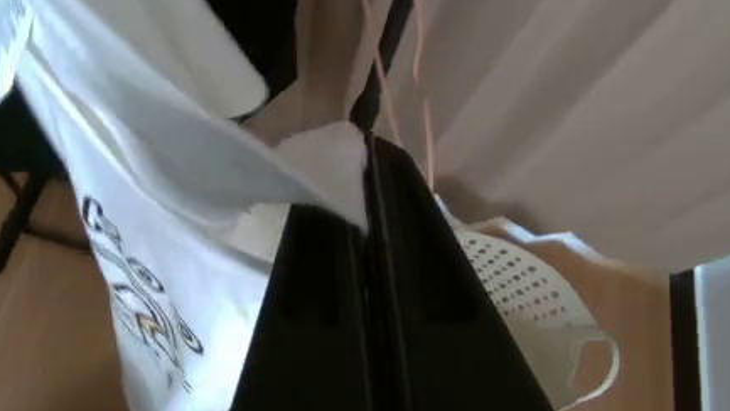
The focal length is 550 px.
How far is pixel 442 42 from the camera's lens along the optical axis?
2.963ft

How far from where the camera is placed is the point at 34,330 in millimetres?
1190

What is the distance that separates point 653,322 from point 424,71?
3.180 ft

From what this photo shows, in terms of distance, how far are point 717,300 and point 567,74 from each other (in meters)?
0.81

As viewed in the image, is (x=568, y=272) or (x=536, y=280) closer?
(x=536, y=280)

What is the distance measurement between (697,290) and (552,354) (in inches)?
20.61

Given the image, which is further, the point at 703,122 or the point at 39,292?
the point at 39,292

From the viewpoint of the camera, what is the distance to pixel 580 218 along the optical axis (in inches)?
53.33

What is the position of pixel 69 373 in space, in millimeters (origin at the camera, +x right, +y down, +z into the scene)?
(-657, 373, 1174)

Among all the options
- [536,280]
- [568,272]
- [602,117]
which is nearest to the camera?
[602,117]

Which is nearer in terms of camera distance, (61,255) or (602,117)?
(602,117)

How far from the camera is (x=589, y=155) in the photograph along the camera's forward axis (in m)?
1.11

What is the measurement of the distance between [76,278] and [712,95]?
51.82 inches

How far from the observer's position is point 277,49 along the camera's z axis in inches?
29.13

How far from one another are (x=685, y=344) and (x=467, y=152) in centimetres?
75.9

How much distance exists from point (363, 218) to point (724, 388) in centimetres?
146.6

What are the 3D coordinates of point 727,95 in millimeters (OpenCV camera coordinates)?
(551, -170, 880)

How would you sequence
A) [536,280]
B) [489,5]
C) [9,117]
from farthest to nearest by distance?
[536,280] → [489,5] → [9,117]

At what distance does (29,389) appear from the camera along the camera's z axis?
1.15 m

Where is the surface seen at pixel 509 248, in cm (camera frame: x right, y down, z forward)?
(29.4, 8.7, 117.4)

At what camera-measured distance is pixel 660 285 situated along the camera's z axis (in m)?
1.53

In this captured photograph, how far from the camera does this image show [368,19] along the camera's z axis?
84.1 cm

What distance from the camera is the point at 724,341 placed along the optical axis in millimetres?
1323
